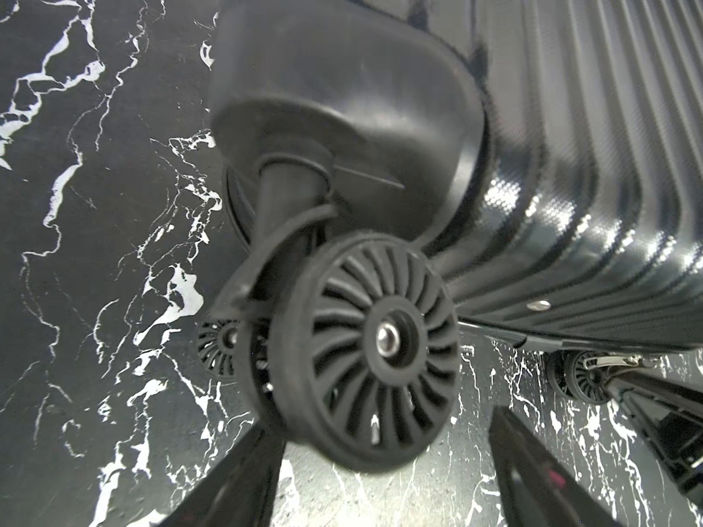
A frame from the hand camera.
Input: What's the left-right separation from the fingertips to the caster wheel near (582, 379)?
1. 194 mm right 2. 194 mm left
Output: 1
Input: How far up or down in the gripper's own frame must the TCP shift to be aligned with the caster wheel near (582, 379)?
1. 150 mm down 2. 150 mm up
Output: 1
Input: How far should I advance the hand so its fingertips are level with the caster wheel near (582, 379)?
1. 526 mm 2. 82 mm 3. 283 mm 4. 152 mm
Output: 4
